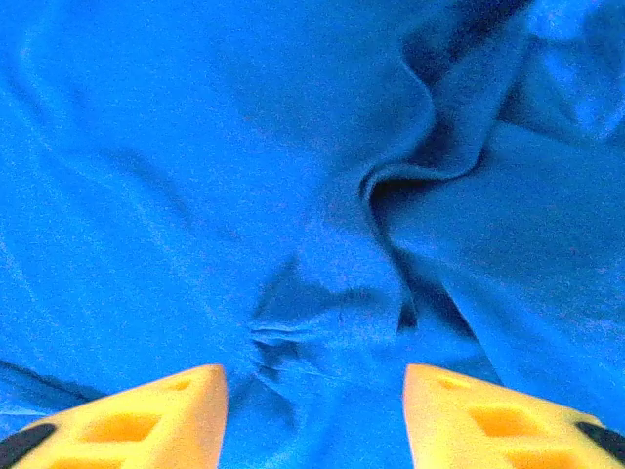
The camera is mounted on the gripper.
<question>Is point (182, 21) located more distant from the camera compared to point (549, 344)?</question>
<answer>Yes.</answer>
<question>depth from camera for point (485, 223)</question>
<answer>0.126m.</answer>
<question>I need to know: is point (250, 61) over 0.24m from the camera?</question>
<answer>No.</answer>
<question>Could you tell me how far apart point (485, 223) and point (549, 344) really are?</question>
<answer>0.047m.</answer>
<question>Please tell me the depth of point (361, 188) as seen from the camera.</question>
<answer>0.144m.</answer>
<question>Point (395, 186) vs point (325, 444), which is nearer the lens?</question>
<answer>Point (395, 186).</answer>
